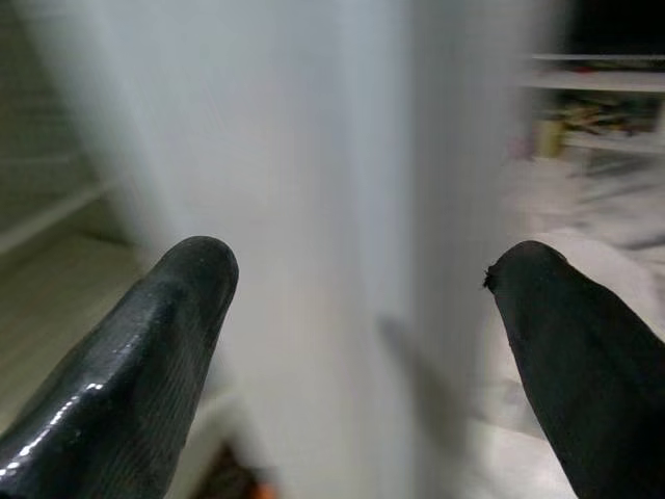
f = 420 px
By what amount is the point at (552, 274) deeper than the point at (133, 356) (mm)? Around 25 mm.
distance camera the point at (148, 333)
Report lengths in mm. Around 64 mm.
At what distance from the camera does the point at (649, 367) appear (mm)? Around 61 mm.
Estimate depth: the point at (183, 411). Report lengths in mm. Around 73 mm.
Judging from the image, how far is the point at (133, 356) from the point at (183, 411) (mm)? Around 18 mm.
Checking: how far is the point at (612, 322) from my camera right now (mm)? Around 67 mm.
